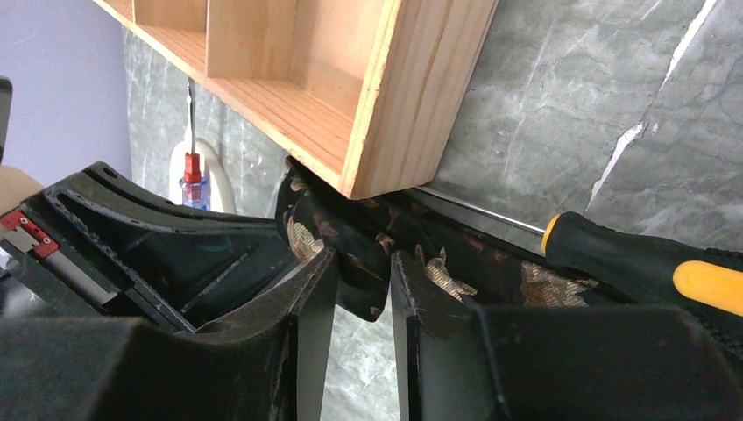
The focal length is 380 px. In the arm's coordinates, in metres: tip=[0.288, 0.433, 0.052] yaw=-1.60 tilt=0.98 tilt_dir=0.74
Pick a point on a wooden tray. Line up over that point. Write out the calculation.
Wooden tray: pixel (342, 72)
Spot straight below the gripper: (363, 256)
Gap right in the picture ≈ -0.046 m
Gap up in the picture ≈ 0.075 m
Picture right, in the arm's axes = (cos(yaw), sin(yaw)) = (cos(-1.60), sin(-1.60)) = (-0.029, -1.000)
Picture up, in the arm's axes = (-sin(yaw), cos(yaw)) = (1.000, -0.029)
Move = gap right · picture right + gap up · picture up = -0.046 · (-0.029, -1.000) + 0.075 · (1.000, -0.029) = (0.076, 0.044) m
Target = tip + move = (0.288, 0.433) + (0.076, 0.044) = (0.364, 0.477) m
Length of the move = √(0.076² + 0.044²) = 0.088 m
Lined up before moving (within 0.02 m)? 0.088 ≥ 0.02, so no
